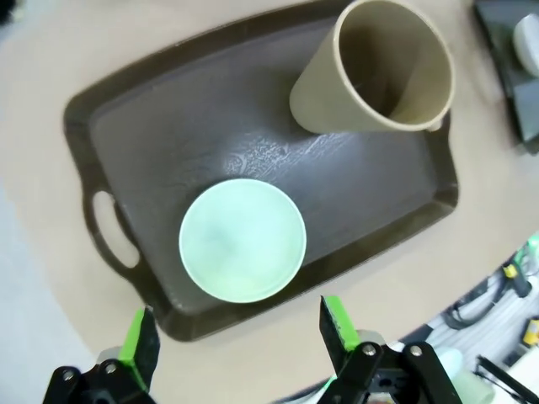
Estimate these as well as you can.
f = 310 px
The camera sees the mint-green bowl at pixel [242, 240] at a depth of 31.5 centimetres.
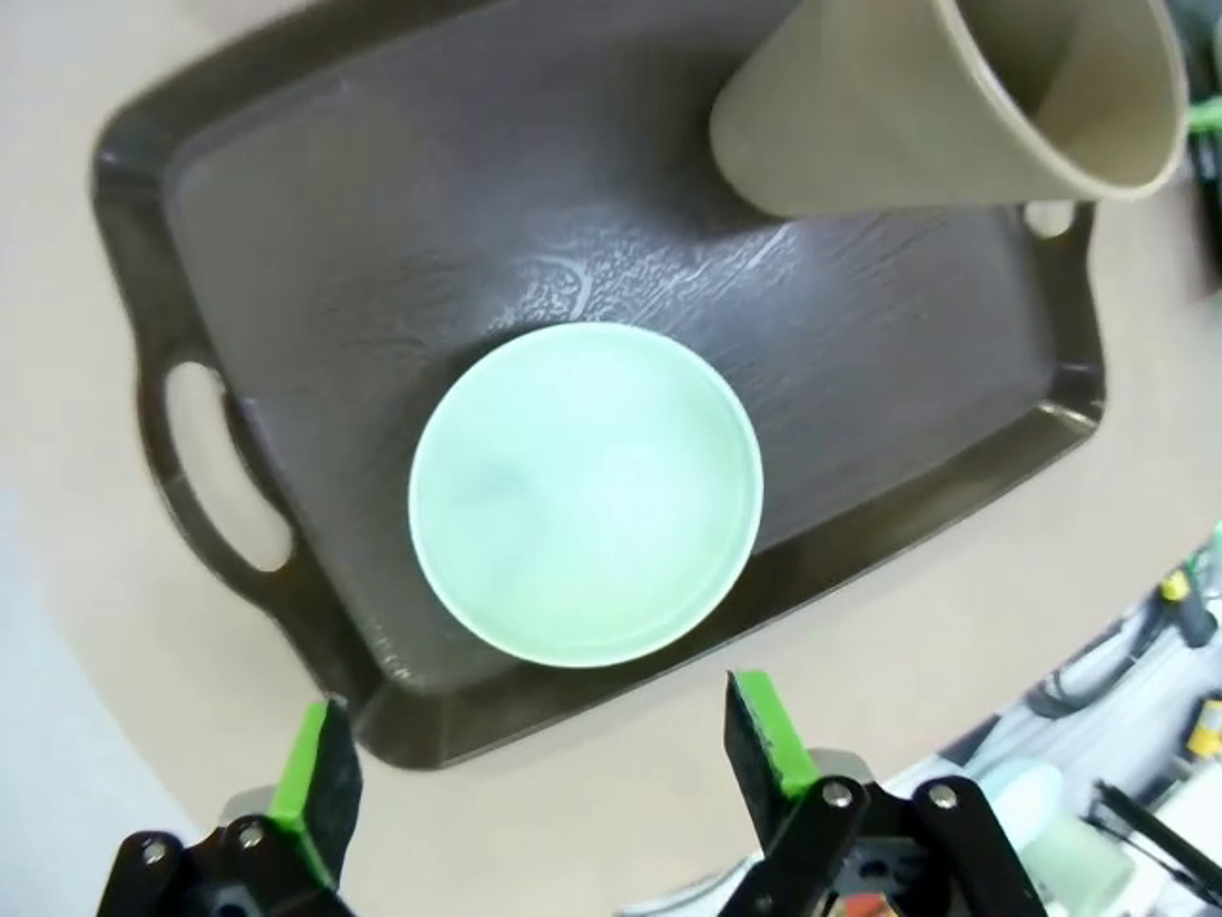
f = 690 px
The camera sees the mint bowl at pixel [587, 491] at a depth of 26.3 centimetres.
